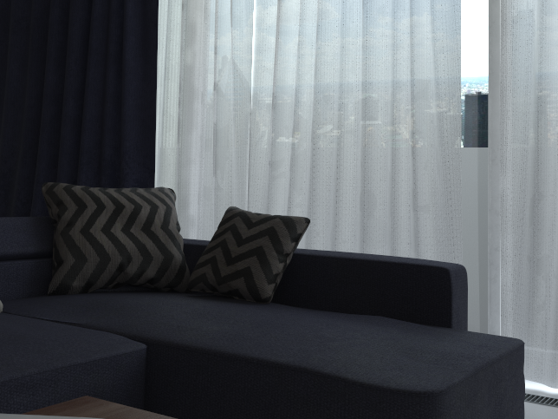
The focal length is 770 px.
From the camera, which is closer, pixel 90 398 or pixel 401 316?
pixel 90 398

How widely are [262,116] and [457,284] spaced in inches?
60.5

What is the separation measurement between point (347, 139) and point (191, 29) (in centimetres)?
114

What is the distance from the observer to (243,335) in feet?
7.56

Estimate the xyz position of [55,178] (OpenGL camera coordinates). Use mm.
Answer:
(-1365, 189, -4640)

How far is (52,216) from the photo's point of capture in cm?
311

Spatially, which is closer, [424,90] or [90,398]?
[90,398]

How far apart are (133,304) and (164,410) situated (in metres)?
0.48

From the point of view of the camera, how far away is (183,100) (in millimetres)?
4105

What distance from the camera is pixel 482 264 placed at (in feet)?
11.2

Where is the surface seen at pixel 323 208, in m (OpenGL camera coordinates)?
(0.21, 0.01, -3.71)

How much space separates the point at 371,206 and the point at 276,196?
1.70 ft

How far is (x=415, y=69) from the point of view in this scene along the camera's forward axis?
339cm

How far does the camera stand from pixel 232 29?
12.9 ft

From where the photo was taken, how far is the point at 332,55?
12.1 ft

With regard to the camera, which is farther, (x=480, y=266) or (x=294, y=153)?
(x=294, y=153)

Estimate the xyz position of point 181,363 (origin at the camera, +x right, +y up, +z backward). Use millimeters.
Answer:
(-278, -431, -2245)

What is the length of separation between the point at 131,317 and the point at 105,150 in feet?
6.66

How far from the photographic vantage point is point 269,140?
3.89 m

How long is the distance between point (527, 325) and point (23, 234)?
2015 millimetres

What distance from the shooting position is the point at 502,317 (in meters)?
3.21

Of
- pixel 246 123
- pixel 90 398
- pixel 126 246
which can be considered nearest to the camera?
pixel 90 398

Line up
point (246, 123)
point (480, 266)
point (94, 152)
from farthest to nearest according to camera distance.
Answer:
point (94, 152), point (246, 123), point (480, 266)
